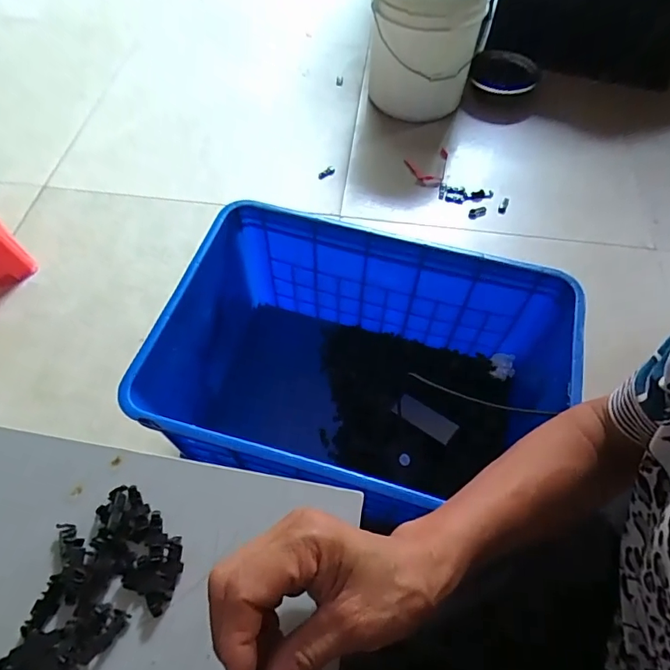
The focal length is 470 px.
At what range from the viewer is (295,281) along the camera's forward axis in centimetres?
94.9

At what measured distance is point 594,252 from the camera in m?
1.184

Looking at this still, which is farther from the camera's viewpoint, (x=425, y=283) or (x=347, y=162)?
(x=347, y=162)

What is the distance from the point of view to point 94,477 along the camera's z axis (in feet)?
1.066

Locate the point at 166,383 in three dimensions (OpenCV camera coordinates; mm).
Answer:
(-280, 81, 776)

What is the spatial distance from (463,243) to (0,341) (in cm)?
111.6

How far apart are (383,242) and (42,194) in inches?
40.43

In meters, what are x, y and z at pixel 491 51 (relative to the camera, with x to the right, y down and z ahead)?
(0.448, -0.809, 1.330)

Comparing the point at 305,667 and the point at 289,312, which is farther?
the point at 289,312

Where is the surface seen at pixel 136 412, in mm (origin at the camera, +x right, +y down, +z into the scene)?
(-260, 102, 614)

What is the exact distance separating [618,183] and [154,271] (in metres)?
1.260

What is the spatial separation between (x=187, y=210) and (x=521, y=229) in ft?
2.878

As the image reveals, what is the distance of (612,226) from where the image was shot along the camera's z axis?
118.2cm

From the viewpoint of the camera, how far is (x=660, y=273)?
3.843 feet

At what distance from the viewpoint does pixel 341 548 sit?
22.1cm

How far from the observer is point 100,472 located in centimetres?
32.6

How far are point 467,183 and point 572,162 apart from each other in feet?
0.982

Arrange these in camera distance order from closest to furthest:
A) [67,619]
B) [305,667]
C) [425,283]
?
[305,667] < [67,619] < [425,283]

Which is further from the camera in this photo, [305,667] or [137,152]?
[137,152]

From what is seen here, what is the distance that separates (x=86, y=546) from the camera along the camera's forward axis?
11.58 inches

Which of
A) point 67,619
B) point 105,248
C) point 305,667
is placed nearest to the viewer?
point 305,667

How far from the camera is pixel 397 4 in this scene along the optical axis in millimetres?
1258

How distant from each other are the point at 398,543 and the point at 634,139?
1.568m
